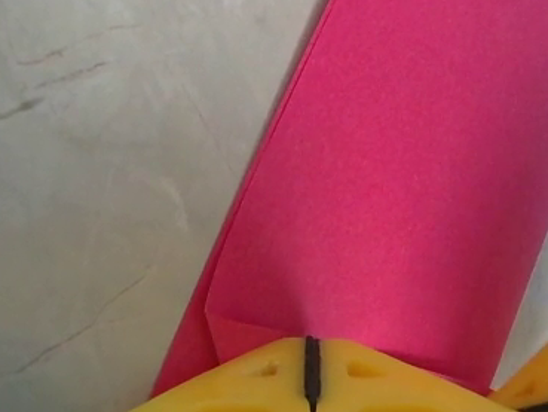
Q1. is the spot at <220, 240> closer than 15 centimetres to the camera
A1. Yes

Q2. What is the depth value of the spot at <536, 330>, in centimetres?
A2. Its depth is about 15.7 centimetres.

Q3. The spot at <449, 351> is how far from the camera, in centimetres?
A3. Looks like 12.8 centimetres.

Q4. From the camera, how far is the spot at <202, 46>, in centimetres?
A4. 7.1 centimetres.

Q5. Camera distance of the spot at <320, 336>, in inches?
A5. Roughly 3.9 inches from the viewpoint.

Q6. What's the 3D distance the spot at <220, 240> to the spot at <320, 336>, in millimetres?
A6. Straight line: 29 millimetres.

